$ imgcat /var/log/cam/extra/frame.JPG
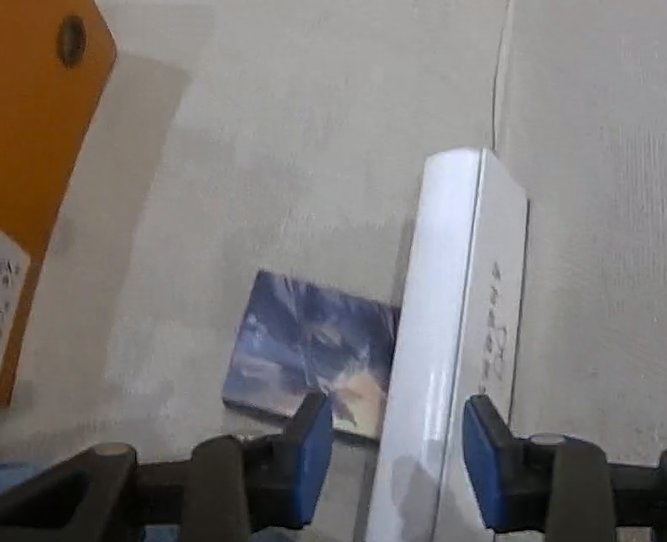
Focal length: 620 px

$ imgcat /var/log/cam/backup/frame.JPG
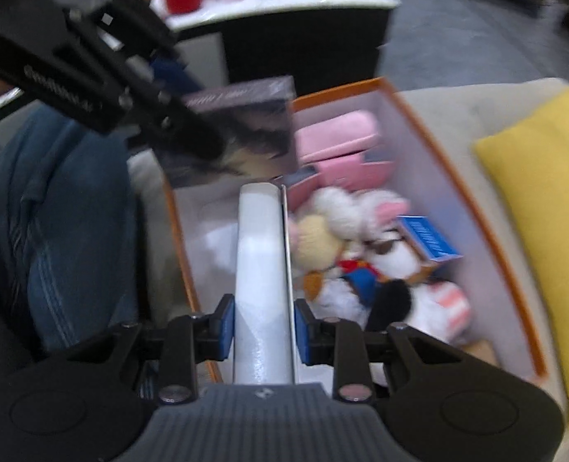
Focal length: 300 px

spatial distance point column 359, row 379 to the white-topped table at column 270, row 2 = 28.3 inches
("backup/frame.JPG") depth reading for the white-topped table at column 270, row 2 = 21.4 inches
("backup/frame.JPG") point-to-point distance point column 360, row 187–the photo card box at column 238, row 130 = 5.4 inches
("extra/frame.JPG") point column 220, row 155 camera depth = 11.4 inches
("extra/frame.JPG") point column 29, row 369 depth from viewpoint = 10.5 inches
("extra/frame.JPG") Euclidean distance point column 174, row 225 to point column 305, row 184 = 2.4 inches
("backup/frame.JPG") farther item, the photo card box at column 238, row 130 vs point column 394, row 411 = The photo card box at column 238, row 130
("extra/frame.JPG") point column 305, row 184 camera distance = 11.1 inches
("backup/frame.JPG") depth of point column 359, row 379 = 2.5 inches
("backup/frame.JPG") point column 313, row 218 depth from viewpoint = 10.0 inches
